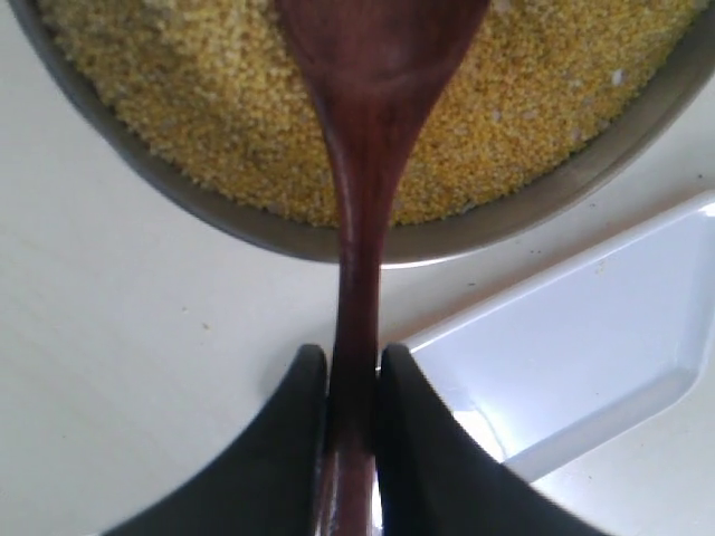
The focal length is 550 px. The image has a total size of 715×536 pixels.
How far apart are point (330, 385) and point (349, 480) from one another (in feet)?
0.058

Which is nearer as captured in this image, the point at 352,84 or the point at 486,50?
the point at 352,84

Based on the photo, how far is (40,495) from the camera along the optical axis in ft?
0.740

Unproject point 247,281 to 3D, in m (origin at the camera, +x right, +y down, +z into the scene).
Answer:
(-0.040, 0.014, 0.206)

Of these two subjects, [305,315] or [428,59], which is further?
[305,315]

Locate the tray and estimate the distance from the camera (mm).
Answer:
[581, 336], 312 mm

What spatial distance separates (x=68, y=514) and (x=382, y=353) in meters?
0.200

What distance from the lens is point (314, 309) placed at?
0.741 ft

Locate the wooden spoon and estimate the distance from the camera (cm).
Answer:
[374,101], 9.9 cm

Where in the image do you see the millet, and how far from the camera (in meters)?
(169, 101), 0.102 meters

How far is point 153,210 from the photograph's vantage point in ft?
0.580

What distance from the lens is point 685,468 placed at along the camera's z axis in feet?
1.641

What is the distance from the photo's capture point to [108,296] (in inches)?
7.39

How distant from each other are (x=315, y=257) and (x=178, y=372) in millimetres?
125

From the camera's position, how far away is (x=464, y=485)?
7.0cm

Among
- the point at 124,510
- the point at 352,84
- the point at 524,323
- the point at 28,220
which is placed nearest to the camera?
the point at 352,84

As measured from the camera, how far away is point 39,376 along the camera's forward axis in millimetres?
195

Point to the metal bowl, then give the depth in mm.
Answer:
(225, 219), 109 mm

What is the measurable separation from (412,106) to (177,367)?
15.8 centimetres

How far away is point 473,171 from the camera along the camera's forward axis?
0.135 metres

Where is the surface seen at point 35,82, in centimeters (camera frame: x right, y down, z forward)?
(-8.3, -4.2, 14.5)
